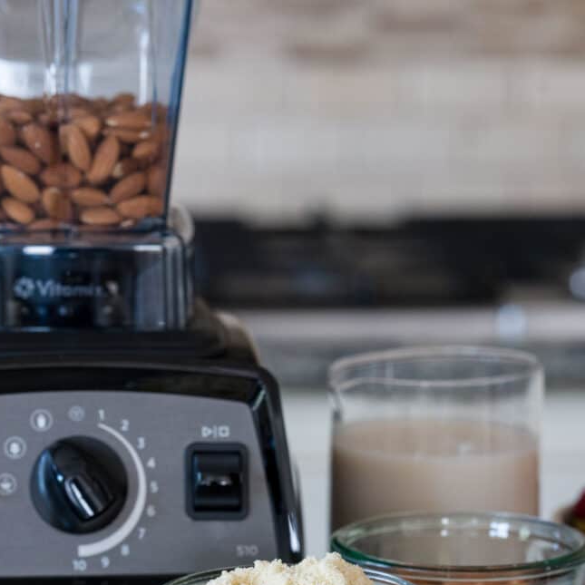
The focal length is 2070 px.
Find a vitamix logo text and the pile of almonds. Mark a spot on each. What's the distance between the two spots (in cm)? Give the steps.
Vitamix logo text: pixel (60, 289), depth ≈ 100.9 cm
Pile of almonds: pixel (60, 161), depth ≈ 101.6 cm
Gap across the image ≈ 6.4 cm
Depth gap = 101.6 - 100.9 = 0.7 cm
Total distance = √(gap across the image² + depth gap²) = √(6.4² + 0.7²) = 6.4 cm
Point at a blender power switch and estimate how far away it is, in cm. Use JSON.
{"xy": [217, 482], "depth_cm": 94.0}
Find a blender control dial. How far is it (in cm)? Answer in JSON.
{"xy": [79, 484], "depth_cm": 91.6}
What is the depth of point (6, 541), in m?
0.937
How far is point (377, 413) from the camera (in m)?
1.125
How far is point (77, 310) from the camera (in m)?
1.008
